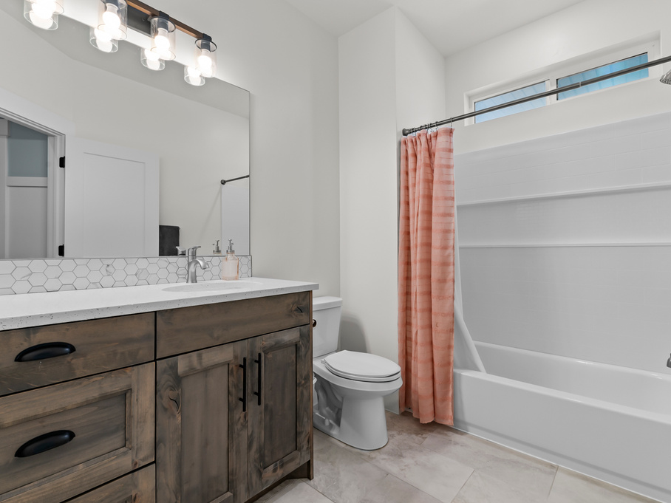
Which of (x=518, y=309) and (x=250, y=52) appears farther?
(x=518, y=309)

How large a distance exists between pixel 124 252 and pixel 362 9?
6.99 ft

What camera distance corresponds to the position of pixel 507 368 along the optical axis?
7.96ft

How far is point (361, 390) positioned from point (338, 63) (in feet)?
7.66

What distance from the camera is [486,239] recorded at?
2.60 meters

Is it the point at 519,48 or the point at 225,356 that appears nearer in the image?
the point at 225,356

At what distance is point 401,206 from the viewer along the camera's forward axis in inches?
88.2

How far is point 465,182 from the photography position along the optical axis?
2684 millimetres

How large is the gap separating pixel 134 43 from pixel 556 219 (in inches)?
104

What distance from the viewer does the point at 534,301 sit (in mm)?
2377

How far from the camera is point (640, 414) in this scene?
140 cm

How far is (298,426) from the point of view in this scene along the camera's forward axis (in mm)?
1513

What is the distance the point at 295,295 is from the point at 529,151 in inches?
78.3

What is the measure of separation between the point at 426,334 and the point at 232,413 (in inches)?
48.2

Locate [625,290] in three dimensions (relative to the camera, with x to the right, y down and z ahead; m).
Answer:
(1.79, 0.24, 2.02)

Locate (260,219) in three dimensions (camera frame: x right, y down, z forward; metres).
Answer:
(-0.45, -0.20, 2.07)

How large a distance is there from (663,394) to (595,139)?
154 cm

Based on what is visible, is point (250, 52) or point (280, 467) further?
point (250, 52)

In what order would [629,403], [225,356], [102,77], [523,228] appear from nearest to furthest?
[225,356] < [102,77] < [629,403] < [523,228]

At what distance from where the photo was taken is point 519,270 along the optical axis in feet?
8.03

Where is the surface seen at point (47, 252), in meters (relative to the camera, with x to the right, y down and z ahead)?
(-1.11, 0.01, 1.36)

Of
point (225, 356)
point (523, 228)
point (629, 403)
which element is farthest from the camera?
point (523, 228)

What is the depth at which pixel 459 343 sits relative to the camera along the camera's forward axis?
2.09m
